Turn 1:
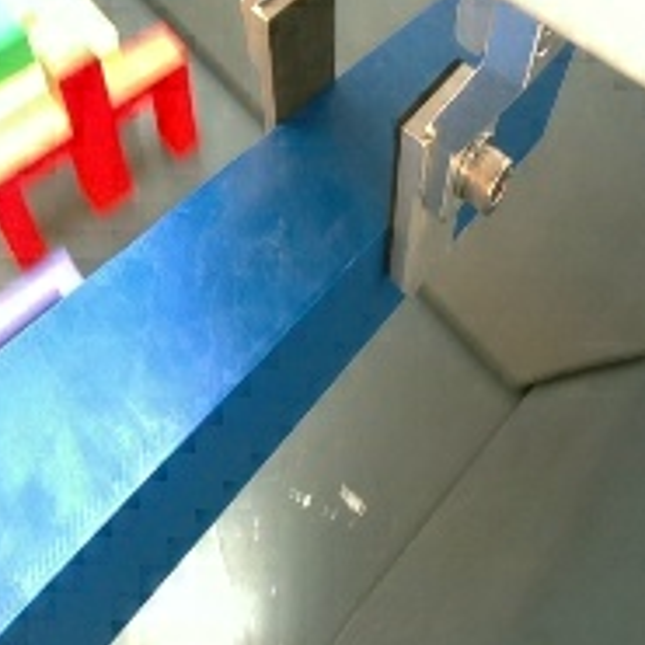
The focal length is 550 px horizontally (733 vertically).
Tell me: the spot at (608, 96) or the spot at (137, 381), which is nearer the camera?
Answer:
The spot at (137, 381).
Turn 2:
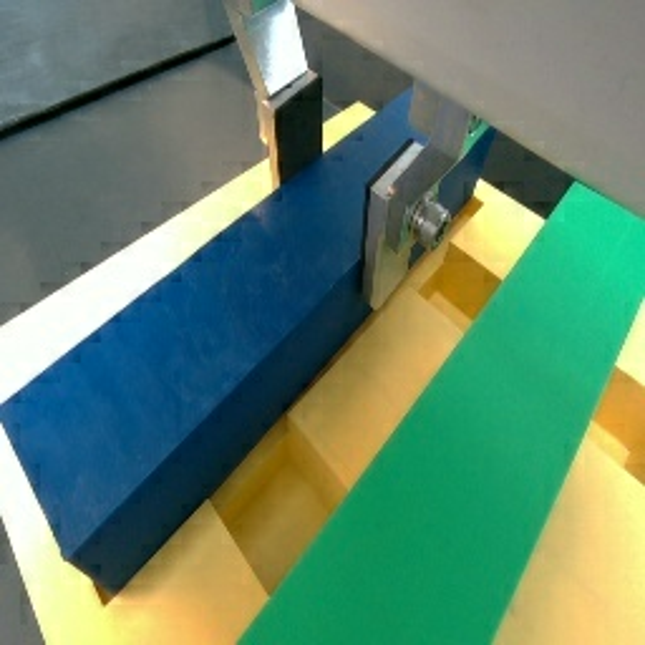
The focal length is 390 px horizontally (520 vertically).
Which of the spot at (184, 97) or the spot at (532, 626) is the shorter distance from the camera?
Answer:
The spot at (532, 626).
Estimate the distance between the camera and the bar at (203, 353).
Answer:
10.6 centimeters.
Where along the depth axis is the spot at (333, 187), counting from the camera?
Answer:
14.4 centimeters.
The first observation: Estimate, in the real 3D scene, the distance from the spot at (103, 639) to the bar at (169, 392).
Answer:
3.9 centimeters.
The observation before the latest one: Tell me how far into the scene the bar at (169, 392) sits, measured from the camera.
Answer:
10.0 centimeters.
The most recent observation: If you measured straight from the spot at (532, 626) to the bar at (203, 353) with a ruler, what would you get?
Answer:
10.5 centimeters.
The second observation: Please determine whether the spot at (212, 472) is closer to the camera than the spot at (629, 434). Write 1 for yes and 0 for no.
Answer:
1
